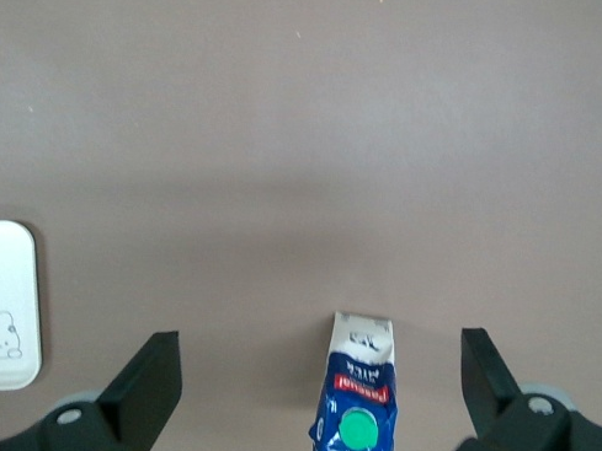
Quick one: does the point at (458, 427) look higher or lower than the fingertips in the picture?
lower
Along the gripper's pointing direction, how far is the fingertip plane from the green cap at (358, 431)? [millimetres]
around 241 mm
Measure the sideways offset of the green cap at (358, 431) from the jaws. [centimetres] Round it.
2 cm right
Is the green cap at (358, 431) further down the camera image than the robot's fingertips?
yes
